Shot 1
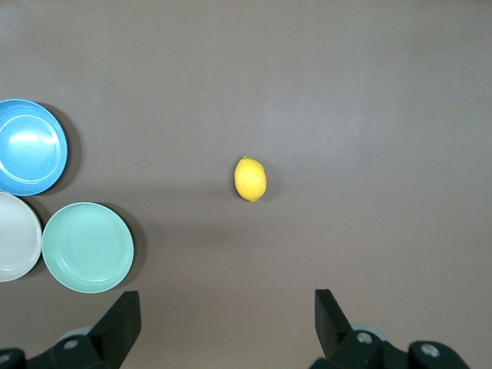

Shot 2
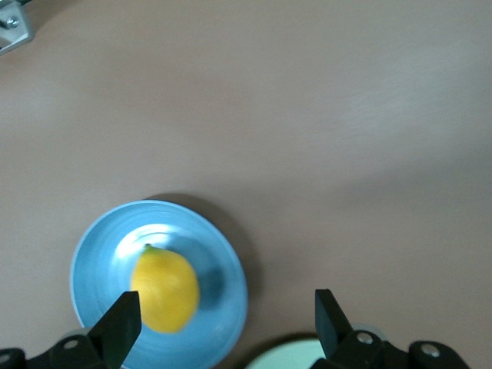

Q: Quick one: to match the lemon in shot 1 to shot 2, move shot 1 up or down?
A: Down.
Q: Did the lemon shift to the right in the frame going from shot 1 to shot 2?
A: No.
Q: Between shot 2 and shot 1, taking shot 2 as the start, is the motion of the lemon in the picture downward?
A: No.
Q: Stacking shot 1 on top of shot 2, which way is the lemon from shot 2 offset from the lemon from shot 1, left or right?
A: Left.
